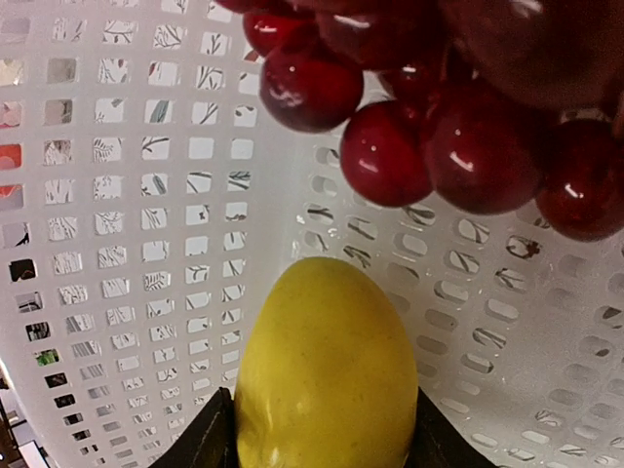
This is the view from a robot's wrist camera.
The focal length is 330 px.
Q: whats closer to the camera the surface at <303, 135> or the surface at <245, 454>
A: The surface at <245, 454>
Q: Which is the closer of the two, the surface at <172, 272> or the surface at <304, 372>?
A: The surface at <304, 372>
Q: If you measured straight from the surface at <568, 309> to the surface at <303, 135> with a ruler, what would you get, in centimetres? A rough figure will do.
A: 10 centimeters
Q: From this vantage point, how far off is the surface at <571, 316>, in centimetres? A rough figure will do.
A: 7 centimeters
